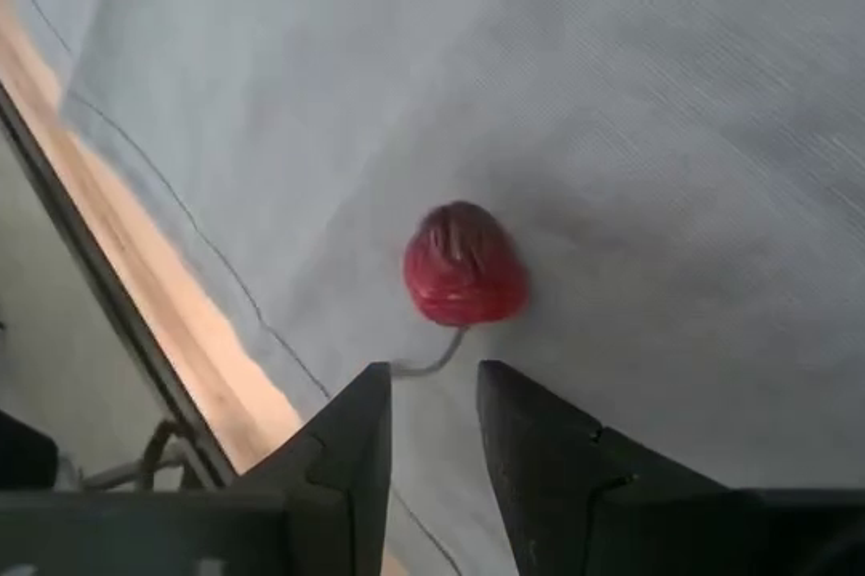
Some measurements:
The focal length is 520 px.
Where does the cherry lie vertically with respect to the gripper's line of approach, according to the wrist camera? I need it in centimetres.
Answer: Up: 2.7 cm
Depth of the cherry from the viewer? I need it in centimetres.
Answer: Approx. 9.4 cm
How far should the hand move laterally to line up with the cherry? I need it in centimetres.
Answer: Right: 0.4 cm
